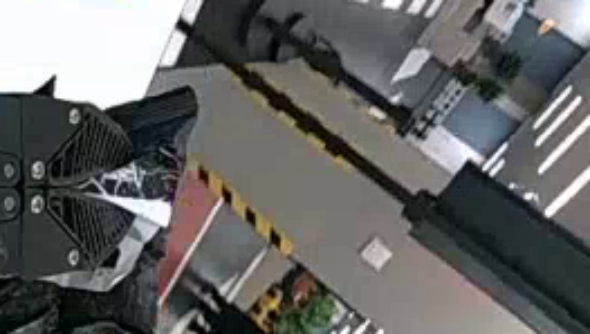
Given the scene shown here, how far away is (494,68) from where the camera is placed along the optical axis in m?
12.279

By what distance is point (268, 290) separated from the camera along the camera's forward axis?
827.8 centimetres

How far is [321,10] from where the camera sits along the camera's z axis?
303.2 cm

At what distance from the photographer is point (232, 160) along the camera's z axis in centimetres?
271.0

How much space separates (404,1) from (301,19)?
2.101m

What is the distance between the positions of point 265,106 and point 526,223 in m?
1.432

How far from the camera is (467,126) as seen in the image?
1254.7 centimetres

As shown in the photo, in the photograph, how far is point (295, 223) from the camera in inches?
103.76

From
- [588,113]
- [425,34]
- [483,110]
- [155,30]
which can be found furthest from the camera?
[483,110]

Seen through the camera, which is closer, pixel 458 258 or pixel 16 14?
pixel 16 14

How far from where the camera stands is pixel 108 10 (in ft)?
1.466

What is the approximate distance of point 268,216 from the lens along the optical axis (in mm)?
2696

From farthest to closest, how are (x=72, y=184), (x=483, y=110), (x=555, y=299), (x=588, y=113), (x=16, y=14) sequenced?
(x=483, y=110)
(x=588, y=113)
(x=555, y=299)
(x=16, y=14)
(x=72, y=184)

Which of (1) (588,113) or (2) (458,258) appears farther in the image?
(1) (588,113)

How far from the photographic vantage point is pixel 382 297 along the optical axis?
2.517 metres

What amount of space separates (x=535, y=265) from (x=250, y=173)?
5.110 ft

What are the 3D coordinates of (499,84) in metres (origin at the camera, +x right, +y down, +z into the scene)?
(5.090, -2.071, 12.284)

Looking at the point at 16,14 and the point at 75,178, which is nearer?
the point at 75,178

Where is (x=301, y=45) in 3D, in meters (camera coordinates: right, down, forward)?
(0.031, -0.591, 2.400)

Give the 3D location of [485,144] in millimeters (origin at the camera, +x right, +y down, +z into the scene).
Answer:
(4822, -563, 12408)

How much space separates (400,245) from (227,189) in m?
1.007

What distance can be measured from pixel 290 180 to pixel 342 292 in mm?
669

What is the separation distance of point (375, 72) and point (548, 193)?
2.985 meters
